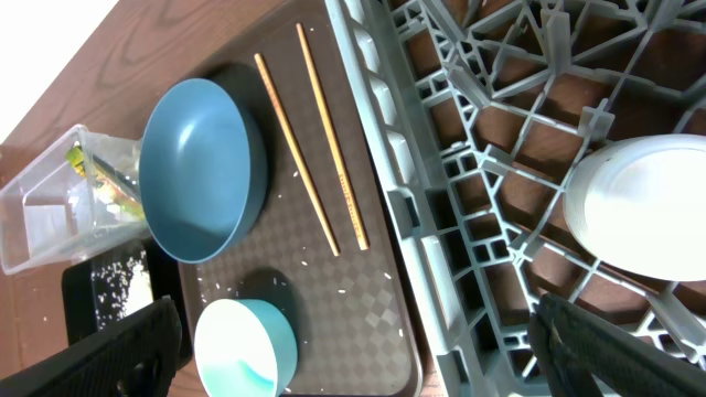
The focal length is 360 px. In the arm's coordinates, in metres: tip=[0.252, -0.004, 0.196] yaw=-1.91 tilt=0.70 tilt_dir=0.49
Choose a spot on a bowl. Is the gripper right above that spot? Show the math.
Bowl: at (202, 158)
Where the gripper would land: (491, 249)
Gap right in the picture ≈ -0.342 m
Gap up in the picture ≈ 0.089 m
Picture right, in the arm's axes = (cos(yaw), sin(yaw)) = (cos(-1.91), sin(-1.91)) = (-0.333, -0.943)
Picture up, in the arm's axes = (-sin(yaw), cos(yaw)) = (0.943, -0.333)
Move = gap right * picture right + gap up * picture up = -0.342 * (-0.333, -0.943) + 0.089 * (0.943, -0.333) = (0.198, 0.293) m
New position = tip + move = (0.252, -0.004) + (0.198, 0.293) = (0.450, 0.289) m
Distance to move = sqrt(0.198^2 + 0.293^2) = 0.354 m
Lined up (within 0.02 m)? 0.354 >= 0.02, so no
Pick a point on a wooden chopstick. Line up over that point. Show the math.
Wooden chopstick: at (292, 143)
Where the gripper would land: (491, 249)
Gap right in the picture ≈ -0.194 m
Gap up in the picture ≈ 0.095 m
Picture right, in the arm's axes = (cos(yaw), sin(yaw)) = (cos(-1.91), sin(-1.91)) = (-0.333, -0.943)
Picture up, in the arm's axes = (-sin(yaw), cos(yaw)) = (0.943, -0.333)
Move = gap right * picture right + gap up * picture up = -0.194 * (-0.333, -0.943) + 0.095 * (0.943, -0.333) = (0.154, 0.151) m
New position = tip + move = (0.252, -0.004) + (0.154, 0.151) = (0.406, 0.147) m
Distance to move = sqrt(0.154^2 + 0.151^2) = 0.216 m
Already lined up (within 0.02 m)? 0.216 >= 0.02, so no
